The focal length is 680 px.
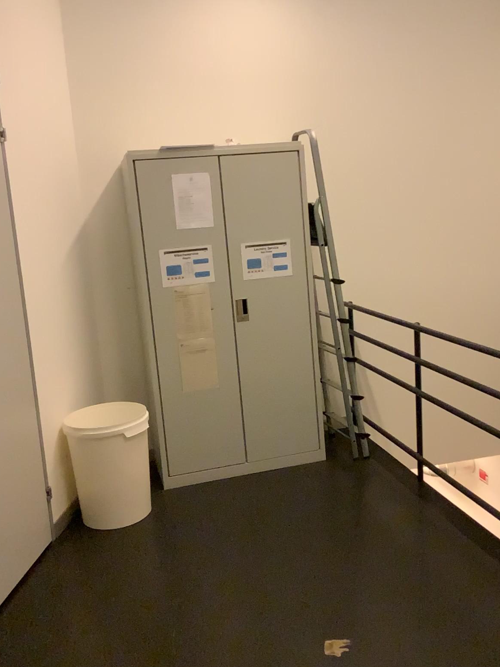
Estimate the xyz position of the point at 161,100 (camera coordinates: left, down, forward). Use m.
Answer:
(0.54, -1.42, 4.13)

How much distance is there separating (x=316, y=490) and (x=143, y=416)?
104cm

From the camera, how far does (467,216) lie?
473cm

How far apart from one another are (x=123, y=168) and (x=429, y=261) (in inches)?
86.2

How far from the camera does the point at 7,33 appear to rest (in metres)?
3.15

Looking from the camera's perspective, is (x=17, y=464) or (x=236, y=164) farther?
(x=236, y=164)

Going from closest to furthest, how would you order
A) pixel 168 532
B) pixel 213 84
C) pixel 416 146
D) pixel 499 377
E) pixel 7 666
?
pixel 7 666
pixel 499 377
pixel 168 532
pixel 213 84
pixel 416 146

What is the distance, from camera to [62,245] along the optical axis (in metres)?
3.76

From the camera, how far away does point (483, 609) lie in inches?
102

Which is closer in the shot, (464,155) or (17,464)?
(17,464)

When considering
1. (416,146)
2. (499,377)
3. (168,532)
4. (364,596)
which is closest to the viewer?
(364,596)

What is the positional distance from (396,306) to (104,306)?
2.00 m

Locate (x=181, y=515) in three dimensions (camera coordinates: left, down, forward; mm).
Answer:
(358, 953, 3613)

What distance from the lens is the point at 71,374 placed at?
386cm

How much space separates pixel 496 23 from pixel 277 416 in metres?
3.02

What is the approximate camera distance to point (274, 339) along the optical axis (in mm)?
4000

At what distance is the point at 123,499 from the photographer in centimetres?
356

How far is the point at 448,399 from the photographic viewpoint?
11.4ft

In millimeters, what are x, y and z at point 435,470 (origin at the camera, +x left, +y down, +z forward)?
(-972, 718, 3577)

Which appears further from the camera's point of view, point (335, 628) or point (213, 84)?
point (213, 84)

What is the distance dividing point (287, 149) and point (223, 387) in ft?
4.63

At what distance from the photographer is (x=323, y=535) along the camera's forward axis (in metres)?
3.27

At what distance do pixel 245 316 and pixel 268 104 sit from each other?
1400mm
